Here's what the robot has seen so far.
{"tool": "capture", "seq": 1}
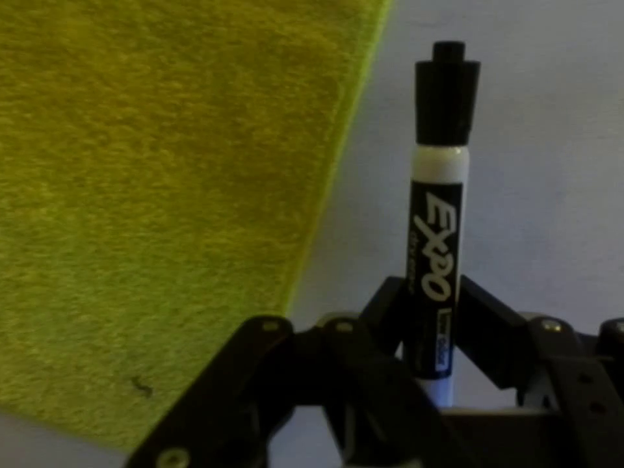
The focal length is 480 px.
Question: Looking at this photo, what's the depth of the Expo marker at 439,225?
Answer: 13.1 centimetres

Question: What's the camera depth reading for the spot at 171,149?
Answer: 17.7 centimetres

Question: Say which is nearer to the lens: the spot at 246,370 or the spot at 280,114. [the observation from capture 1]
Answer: The spot at 246,370

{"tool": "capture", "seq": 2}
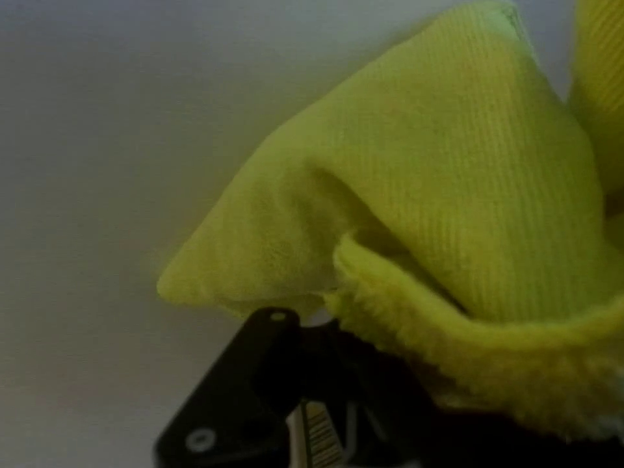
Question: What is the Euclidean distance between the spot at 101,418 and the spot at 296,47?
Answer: 25.3 centimetres

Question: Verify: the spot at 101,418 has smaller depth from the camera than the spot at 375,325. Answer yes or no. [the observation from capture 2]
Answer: No

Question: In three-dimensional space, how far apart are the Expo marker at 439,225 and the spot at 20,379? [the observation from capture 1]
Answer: 18.4 centimetres

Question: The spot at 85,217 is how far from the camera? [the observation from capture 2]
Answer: 19.2 centimetres

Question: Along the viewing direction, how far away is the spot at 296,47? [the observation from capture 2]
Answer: 15.6 centimetres

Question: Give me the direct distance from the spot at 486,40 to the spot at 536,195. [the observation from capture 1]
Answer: 6.0 centimetres

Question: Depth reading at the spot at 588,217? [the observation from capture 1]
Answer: 17.8 centimetres

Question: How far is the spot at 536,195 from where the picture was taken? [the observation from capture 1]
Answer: 17.7 centimetres

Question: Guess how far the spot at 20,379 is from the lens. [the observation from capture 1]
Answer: 20.6 centimetres

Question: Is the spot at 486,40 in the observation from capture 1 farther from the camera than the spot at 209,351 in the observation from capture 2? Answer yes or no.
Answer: No

